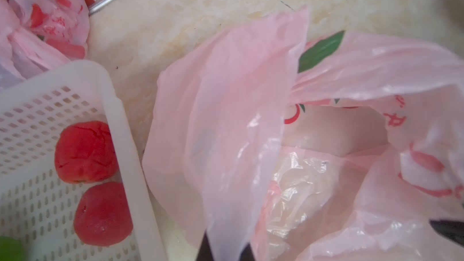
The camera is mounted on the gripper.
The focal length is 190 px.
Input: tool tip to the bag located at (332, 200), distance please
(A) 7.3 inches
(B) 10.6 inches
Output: A
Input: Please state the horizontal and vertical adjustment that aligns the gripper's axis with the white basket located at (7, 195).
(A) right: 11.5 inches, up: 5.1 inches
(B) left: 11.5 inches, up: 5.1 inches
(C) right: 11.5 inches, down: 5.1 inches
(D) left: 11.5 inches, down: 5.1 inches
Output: D
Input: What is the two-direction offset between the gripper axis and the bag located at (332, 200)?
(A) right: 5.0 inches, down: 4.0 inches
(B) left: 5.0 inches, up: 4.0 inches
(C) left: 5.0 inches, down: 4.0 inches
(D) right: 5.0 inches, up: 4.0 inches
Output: A
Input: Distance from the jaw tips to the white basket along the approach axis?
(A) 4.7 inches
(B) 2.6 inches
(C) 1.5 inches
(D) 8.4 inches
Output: A
